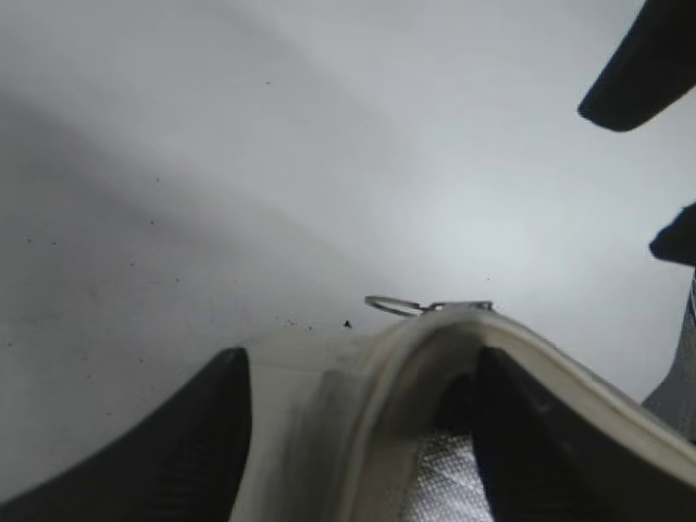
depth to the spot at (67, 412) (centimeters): 21.4
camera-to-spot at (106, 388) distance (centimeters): 22.1
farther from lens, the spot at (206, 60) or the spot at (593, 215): spot at (593, 215)
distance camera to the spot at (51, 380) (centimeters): 21.4
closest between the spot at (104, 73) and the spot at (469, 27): spot at (104, 73)
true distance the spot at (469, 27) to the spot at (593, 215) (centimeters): 14.4
